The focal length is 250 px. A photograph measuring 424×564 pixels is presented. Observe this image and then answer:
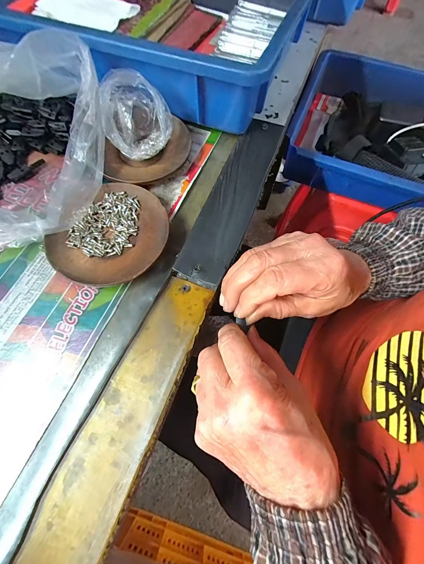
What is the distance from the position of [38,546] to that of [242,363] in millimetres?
191

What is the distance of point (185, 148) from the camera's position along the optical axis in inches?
11.48

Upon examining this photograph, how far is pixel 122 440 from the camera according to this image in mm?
194

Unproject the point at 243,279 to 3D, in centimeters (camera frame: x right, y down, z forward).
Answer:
(2.3, -0.2, 18.4)

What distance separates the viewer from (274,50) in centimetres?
24.0

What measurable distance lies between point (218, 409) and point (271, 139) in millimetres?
304

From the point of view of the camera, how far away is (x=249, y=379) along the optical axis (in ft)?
0.45

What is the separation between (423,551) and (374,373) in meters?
0.11

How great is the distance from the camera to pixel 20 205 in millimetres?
271

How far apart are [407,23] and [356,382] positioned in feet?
8.22

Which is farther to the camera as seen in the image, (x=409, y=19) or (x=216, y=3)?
(x=409, y=19)

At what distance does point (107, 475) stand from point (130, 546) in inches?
22.97

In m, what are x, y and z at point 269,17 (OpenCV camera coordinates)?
(0.084, -0.392, 0.368)

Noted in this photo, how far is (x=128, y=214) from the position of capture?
0.26 metres

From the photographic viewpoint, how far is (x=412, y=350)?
0.626ft

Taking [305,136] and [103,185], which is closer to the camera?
[103,185]

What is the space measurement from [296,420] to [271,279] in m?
0.09

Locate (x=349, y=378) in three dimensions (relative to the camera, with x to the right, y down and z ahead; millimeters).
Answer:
(136, 96, 246)

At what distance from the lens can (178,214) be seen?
0.887 feet

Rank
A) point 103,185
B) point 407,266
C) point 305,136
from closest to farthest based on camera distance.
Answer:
1. point 407,266
2. point 103,185
3. point 305,136

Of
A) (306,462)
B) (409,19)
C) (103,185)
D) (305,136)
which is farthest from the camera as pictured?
(409,19)

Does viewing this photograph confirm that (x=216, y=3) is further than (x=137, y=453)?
Yes

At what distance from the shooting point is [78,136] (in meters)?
0.28
